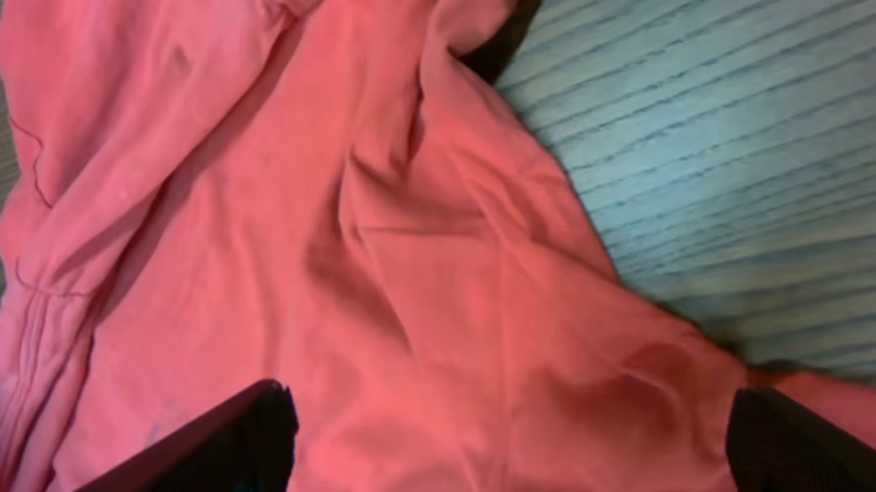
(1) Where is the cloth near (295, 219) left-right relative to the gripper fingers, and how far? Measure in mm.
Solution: left: 98 mm
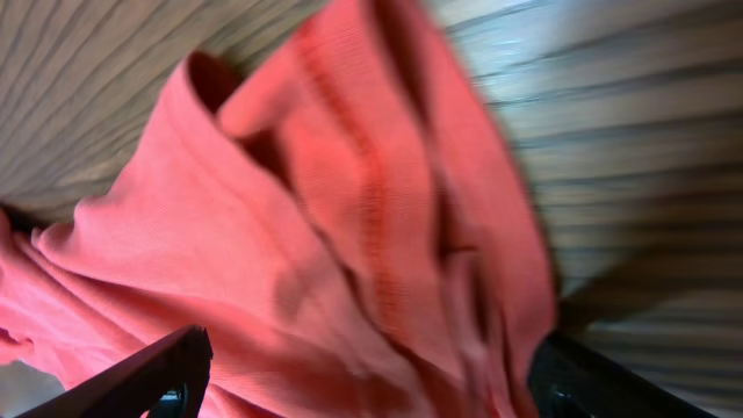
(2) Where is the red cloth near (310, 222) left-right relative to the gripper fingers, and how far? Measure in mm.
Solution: left: 16 mm
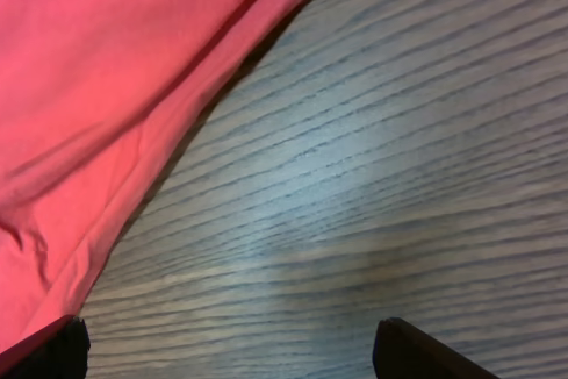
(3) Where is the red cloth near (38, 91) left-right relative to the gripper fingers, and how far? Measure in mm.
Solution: left: 134 mm
